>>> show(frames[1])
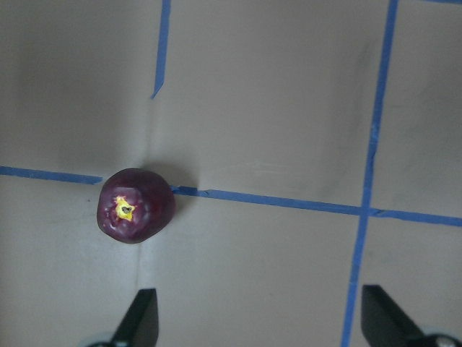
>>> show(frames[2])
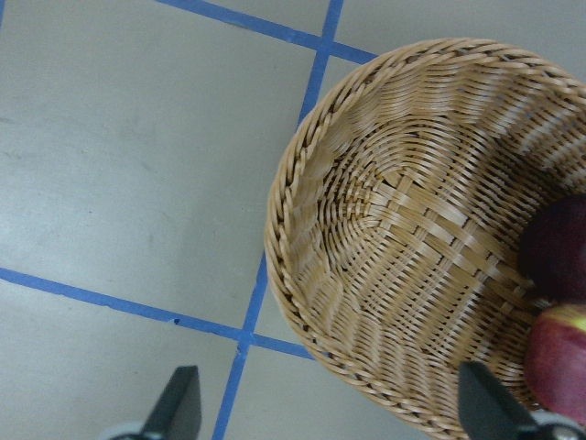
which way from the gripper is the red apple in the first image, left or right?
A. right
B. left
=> B
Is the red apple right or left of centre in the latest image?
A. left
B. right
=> B
